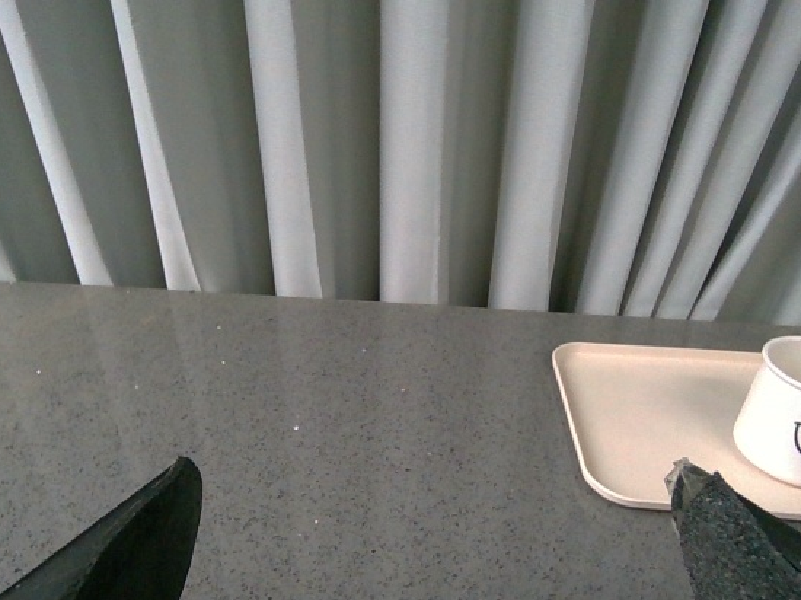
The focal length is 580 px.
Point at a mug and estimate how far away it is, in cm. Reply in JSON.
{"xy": [797, 414], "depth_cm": 39.4}
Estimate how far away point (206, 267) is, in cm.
70.3
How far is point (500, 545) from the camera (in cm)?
39.0
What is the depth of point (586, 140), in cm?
60.6
